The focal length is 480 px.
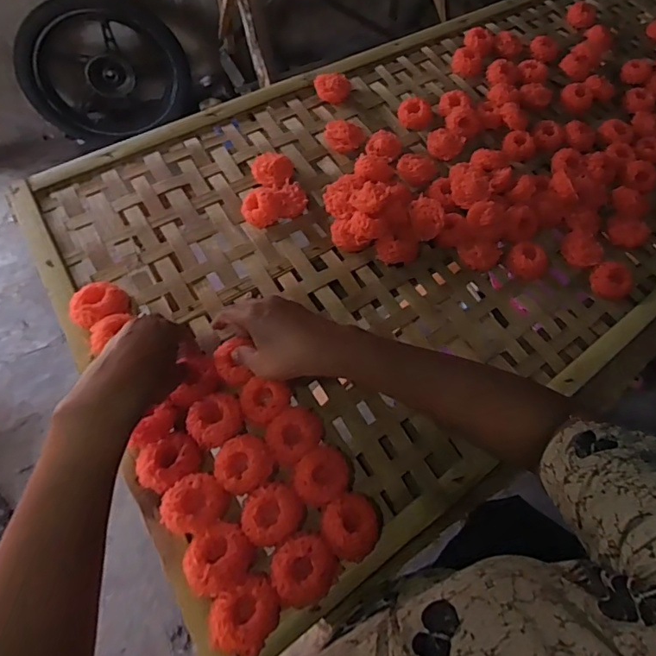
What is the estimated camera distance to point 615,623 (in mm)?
271

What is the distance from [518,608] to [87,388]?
334mm

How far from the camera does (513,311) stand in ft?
1.830

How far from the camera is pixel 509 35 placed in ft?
2.413

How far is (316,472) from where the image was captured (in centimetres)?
48.0

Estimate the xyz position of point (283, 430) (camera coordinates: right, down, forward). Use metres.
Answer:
(-0.036, 0.091, 0.495)

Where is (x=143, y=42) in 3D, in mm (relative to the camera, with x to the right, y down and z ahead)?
(-691, -1093, 1838)

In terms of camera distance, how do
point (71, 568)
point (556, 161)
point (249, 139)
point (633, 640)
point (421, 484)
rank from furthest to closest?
point (249, 139)
point (556, 161)
point (421, 484)
point (71, 568)
point (633, 640)

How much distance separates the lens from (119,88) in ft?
6.289

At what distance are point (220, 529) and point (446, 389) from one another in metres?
0.230

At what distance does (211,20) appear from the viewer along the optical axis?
1.966 metres

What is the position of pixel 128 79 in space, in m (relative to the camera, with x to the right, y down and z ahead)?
(-0.765, -0.979, 1.919)

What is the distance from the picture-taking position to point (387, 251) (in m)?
0.584

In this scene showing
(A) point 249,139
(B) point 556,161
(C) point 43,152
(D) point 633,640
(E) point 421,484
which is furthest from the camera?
(C) point 43,152

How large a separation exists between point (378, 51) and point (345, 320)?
50.0 cm

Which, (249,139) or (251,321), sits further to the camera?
(249,139)

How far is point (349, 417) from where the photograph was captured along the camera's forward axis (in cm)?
52.5

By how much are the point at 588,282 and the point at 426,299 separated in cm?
21.0

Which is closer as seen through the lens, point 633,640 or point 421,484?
point 633,640

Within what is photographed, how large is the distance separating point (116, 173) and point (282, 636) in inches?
22.54

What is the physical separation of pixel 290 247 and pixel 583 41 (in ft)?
2.139

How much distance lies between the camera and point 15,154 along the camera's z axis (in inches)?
81.18

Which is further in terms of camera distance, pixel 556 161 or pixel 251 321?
pixel 556 161
